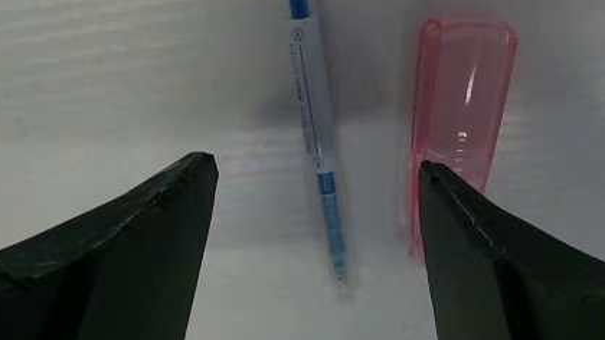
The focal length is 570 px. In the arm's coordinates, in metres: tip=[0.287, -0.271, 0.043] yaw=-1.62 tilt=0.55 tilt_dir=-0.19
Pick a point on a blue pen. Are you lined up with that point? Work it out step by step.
Blue pen: pixel (308, 58)
Spot straight below the gripper: (309, 133)
Offset right in the image ~ 0.001 m
Offset up in the image ~ 0.024 m
Image right, in the arm's axes = (cos(yaw), sin(yaw)) = (cos(-1.62), sin(-1.62)) = (-0.049, -0.999)
Image up, in the arm's axes = (-sin(yaw), cos(yaw)) = (0.999, -0.049)
Move = offset right * image right + offset up * image up = 0.001 * (-0.049, -0.999) + 0.024 * (0.999, -0.049) = (0.024, -0.002) m
Goal = tip + move = (0.287, -0.271) + (0.024, -0.002) = (0.311, -0.273) m
Length of the move = sqrt(0.024**2 + (-0.002)**2) = 0.024 m
Lined up (within 0.02 m)? 0.024 >= 0.02, so no
